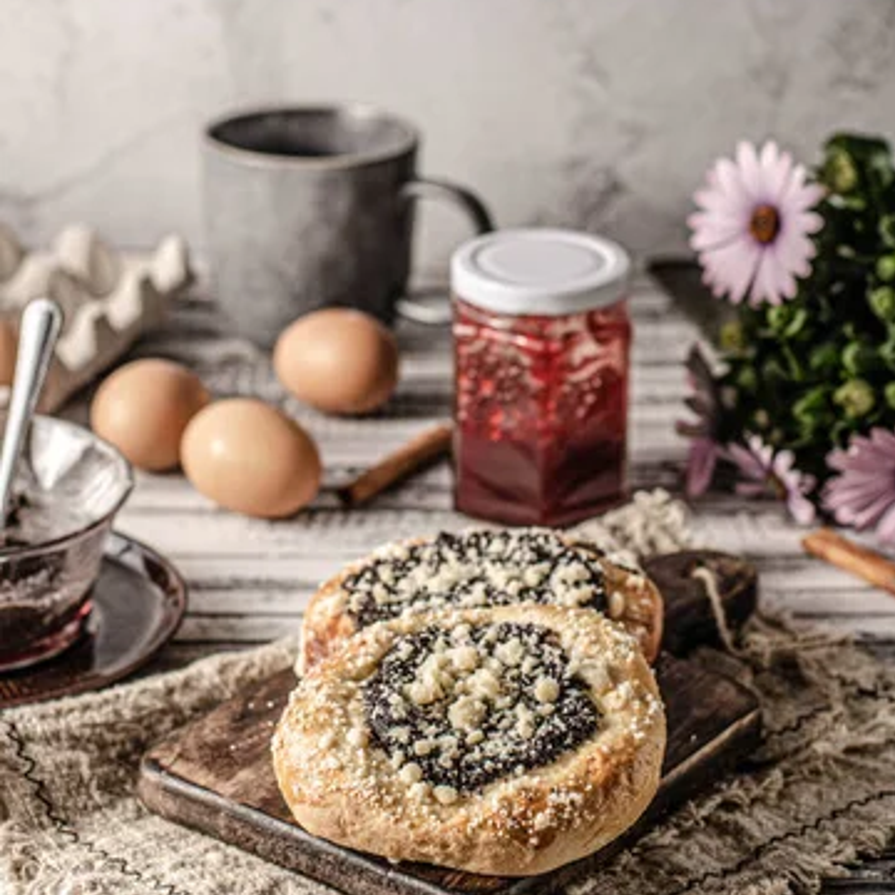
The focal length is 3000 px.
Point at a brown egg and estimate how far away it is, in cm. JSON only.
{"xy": [252, 458], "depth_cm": 101.3}
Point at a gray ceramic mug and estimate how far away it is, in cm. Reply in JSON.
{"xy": [316, 215], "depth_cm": 113.8}
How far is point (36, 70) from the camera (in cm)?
126.7
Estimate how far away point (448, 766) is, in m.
0.809
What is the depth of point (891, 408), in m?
1.015
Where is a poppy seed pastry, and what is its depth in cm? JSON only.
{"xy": [476, 739], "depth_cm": 81.8}
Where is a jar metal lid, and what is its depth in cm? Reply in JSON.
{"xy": [540, 272], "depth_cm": 101.2}
